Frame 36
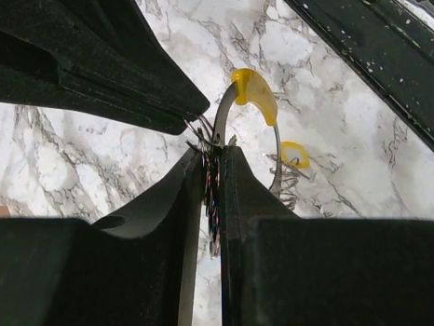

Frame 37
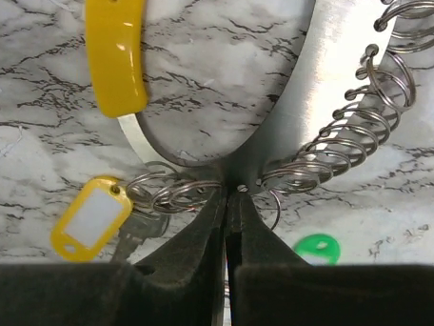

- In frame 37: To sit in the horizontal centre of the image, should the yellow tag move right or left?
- right
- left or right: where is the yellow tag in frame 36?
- right
